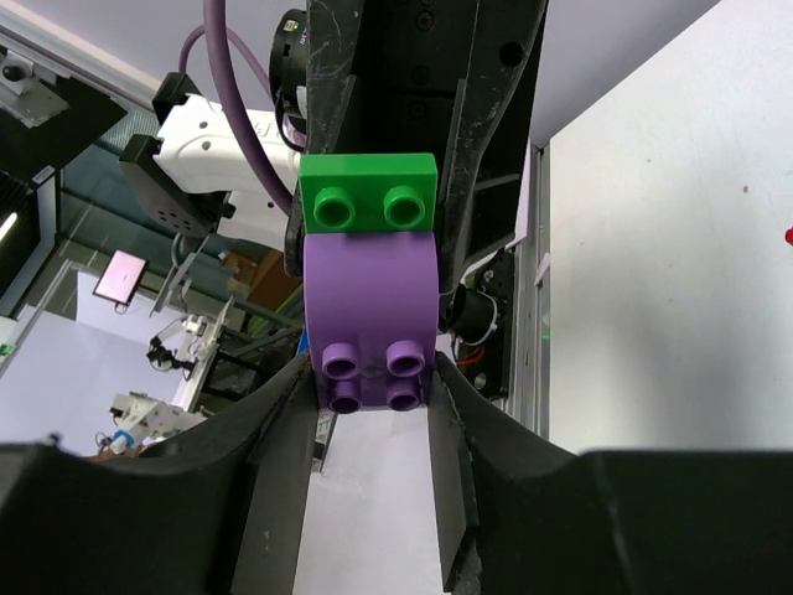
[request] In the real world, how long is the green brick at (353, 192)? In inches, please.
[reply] It measures roughly 1.2 in.
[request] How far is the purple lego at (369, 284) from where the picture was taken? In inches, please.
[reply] 4.5 in, roughly.
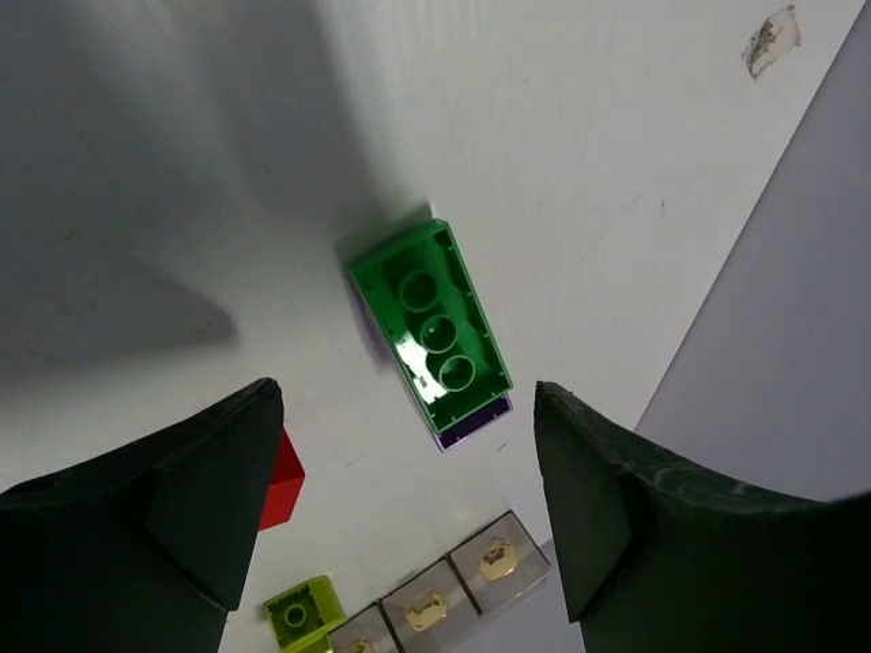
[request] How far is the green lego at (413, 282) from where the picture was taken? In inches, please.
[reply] 6.2 in, roughly.
